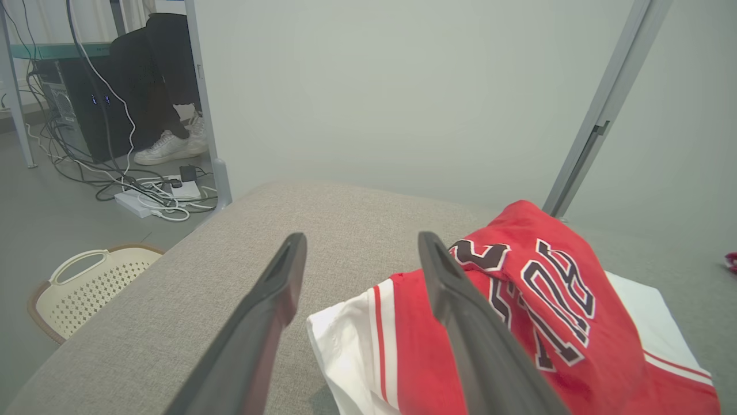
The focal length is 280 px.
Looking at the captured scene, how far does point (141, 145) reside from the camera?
134.9 cm

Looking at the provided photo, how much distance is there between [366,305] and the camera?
0.177 metres

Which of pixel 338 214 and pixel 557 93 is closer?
pixel 338 214

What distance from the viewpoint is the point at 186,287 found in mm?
282

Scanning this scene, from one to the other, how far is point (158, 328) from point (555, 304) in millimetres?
315

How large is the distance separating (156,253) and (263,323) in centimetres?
73.9

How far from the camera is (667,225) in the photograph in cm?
68.9

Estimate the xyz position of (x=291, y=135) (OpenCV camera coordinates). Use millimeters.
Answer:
(-209, -183, 781)

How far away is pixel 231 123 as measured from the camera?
31.61 inches

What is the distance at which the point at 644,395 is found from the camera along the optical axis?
7.65 inches

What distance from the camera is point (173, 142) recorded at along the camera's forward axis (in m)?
1.408

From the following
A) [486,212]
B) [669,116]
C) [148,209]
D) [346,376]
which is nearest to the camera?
[346,376]

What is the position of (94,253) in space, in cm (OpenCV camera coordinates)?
(-59.5, 11.0, 59.8)

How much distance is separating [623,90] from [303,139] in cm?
75.5

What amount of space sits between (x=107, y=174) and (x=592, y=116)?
1.764 m

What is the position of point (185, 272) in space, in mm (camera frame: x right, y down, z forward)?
(-194, 75, 301)

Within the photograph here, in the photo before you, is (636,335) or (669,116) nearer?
(636,335)

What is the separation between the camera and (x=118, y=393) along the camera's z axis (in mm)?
196

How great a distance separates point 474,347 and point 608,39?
75.6 cm

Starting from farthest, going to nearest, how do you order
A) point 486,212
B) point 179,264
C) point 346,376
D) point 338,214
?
point 486,212
point 338,214
point 179,264
point 346,376

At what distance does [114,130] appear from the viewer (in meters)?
1.275

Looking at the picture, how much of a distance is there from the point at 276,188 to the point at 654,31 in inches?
31.30

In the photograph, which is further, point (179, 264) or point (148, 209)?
point (148, 209)
